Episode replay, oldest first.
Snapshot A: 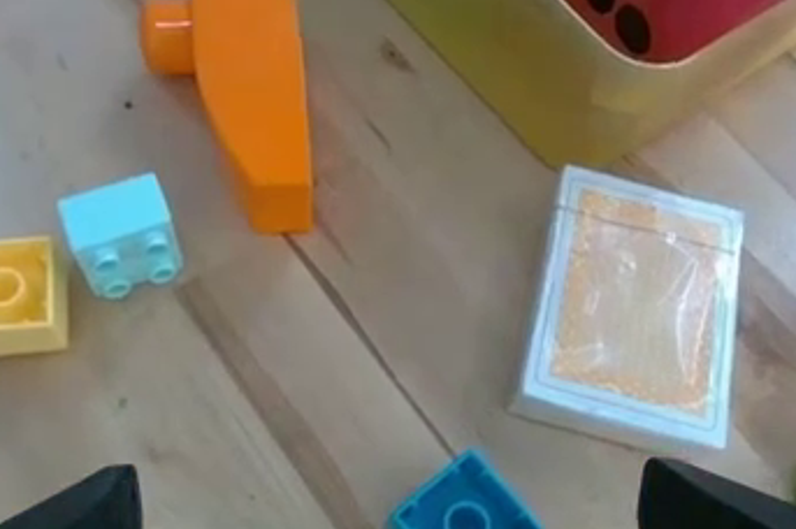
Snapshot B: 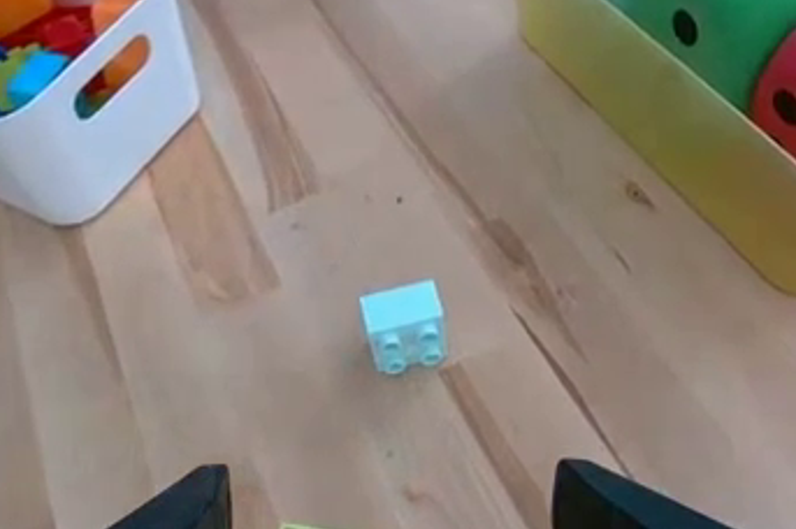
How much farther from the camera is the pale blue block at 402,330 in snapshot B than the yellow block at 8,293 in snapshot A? 0.071 m
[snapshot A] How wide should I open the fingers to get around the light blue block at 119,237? 0.031 m
